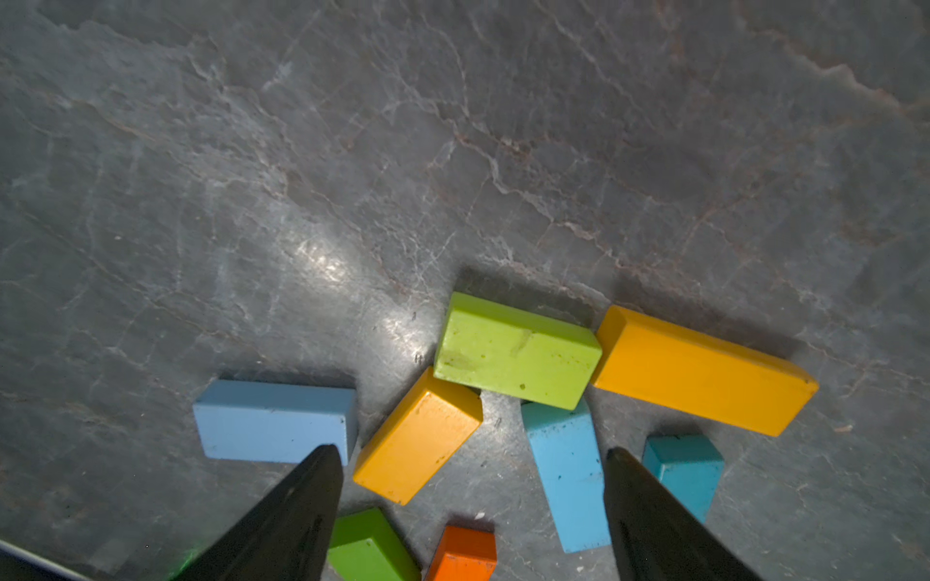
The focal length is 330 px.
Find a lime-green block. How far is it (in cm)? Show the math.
Location: (511, 352)
Endpoints: (442, 333), (592, 373)
Apparent span = sqrt((592 - 442)^2 + (373 - 333)^2) = 155 px
Real span ≈ 6.0 cm
Depth = focal length * real span / apparent span = 330 * 6.0 / 155 = 12.8 cm
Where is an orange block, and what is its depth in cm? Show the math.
Location: (466, 553)
Endpoints: (436, 553), (496, 553)
Apparent span = 496 - 436 = 60 px
Real span ≈ 3.2 cm
Depth = focal length * real span / apparent span = 330 * 3.2 / 60 = 17.6 cm
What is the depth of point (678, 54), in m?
0.100
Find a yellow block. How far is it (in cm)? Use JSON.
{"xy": [670, 366], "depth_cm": 12.6}
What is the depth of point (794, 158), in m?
0.112
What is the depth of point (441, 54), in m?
0.098
